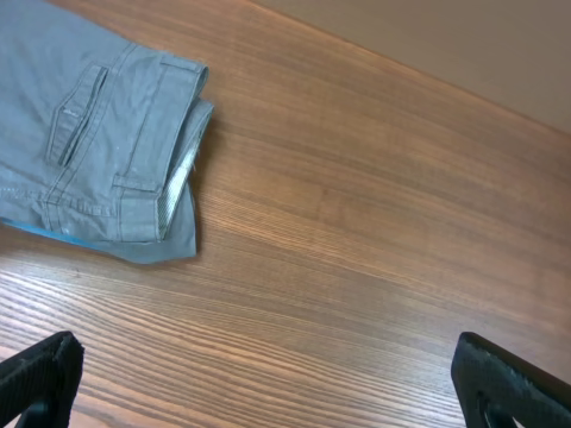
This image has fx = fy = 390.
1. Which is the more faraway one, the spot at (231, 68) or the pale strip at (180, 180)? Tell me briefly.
The more distant is the spot at (231, 68).
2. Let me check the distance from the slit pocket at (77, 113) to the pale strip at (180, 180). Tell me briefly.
It's about 5.0 inches.
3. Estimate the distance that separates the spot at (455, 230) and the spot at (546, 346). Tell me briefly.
Straight line: 8.4 inches.
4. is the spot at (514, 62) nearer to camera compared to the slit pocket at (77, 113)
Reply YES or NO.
NO.
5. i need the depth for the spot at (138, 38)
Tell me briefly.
The spot at (138, 38) sits about 20.9 inches away.
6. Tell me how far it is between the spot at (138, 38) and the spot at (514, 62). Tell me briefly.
That's roughly 22.5 inches.
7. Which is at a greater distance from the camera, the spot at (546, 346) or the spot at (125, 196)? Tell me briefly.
The spot at (546, 346) lies farther out.
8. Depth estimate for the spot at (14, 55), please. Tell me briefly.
Estimated at 15.4 inches.
